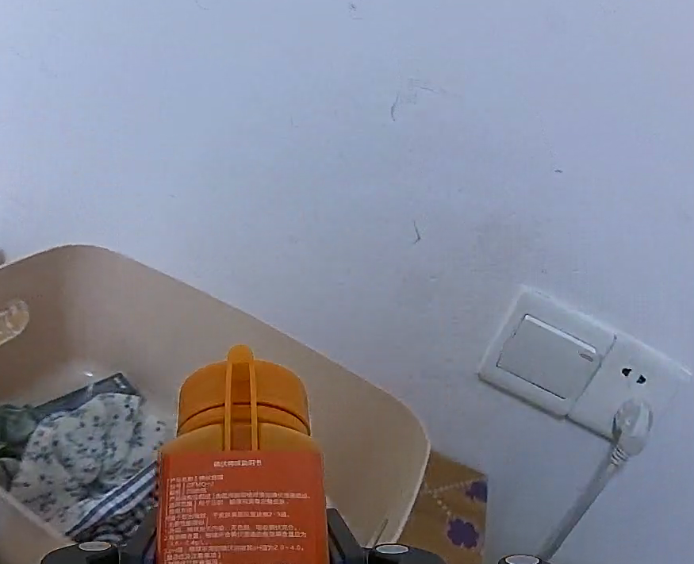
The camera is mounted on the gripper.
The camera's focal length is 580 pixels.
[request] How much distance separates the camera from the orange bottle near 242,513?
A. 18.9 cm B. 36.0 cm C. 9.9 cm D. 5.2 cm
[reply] C
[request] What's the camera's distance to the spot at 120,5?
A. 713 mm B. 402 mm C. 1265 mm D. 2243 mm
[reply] B
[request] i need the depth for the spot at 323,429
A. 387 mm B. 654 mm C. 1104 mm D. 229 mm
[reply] A
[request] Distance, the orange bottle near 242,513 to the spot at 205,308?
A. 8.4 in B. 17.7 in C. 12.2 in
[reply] C
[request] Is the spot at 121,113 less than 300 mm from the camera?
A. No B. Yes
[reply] A
